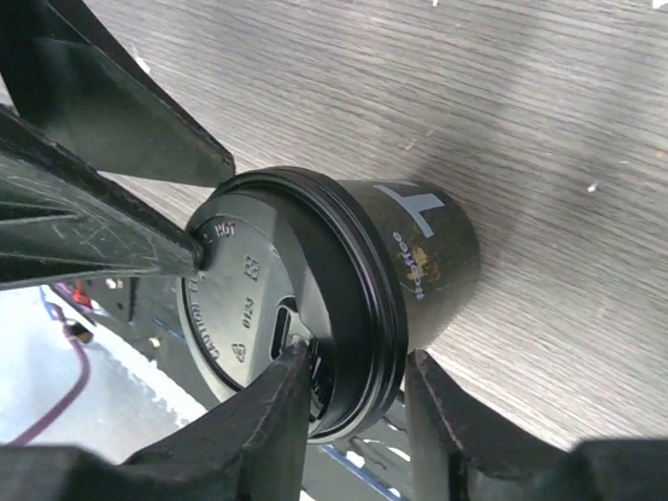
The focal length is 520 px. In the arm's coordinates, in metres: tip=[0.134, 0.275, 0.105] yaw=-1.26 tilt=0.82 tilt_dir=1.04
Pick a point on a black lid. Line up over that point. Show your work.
Black lid: pixel (286, 286)
Spot straight below the gripper: (359, 358)
Error right in the picture ≈ -0.021 m
Error up in the picture ≈ 0.020 m
Picture right, in the arm's axes = (cos(yaw), sin(yaw)) = (cos(-1.26), sin(-1.26)) = (0.306, -0.952)
Picture up, in the arm's axes = (-sin(yaw), cos(yaw)) = (0.952, 0.306)
Move = error right × picture right + error up × picture up = -0.021 × (0.306, -0.952) + 0.020 × (0.952, 0.306) = (0.013, 0.026) m
Target = tip + move = (0.134, 0.275) + (0.013, 0.026) = (0.147, 0.301) m
Distance to move = √(0.013² + 0.026²) = 0.029 m
Lined up to begin with (within 0.02 m)? 0.029 ≥ 0.02, so no
